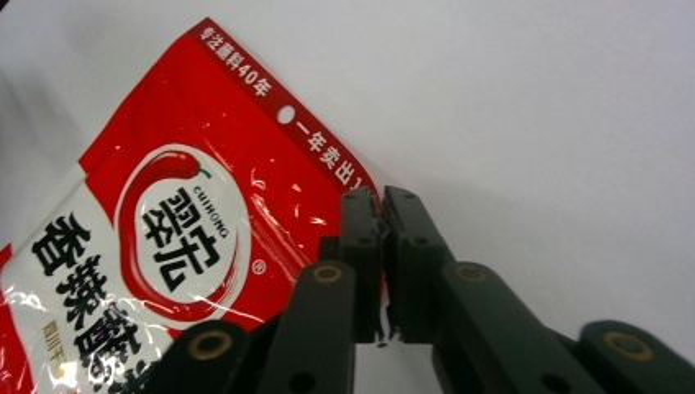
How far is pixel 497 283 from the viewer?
0.068 m

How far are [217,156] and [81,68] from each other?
12.8 centimetres

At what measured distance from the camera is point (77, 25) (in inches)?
8.42

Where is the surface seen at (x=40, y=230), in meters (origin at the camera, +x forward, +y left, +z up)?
(0.174, 0.151, -0.017)

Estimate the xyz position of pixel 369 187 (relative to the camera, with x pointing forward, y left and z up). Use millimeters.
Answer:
(125, -8, 3)

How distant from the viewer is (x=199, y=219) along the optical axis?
0.144 m

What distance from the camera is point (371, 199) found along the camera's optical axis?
10.1 centimetres

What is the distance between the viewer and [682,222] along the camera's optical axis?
9.5cm

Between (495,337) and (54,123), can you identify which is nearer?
(495,337)

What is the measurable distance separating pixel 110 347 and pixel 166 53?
0.448 ft

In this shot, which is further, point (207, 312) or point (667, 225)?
point (207, 312)

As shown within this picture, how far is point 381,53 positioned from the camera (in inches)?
5.36

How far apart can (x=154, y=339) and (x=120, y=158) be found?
0.088 meters

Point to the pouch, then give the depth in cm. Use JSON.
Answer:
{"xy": [179, 222], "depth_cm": 14.8}

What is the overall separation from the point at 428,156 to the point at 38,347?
0.597 ft

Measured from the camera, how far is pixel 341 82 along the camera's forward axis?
0.459 ft

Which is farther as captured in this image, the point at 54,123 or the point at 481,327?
the point at 54,123

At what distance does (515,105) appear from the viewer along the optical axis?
0.115 metres
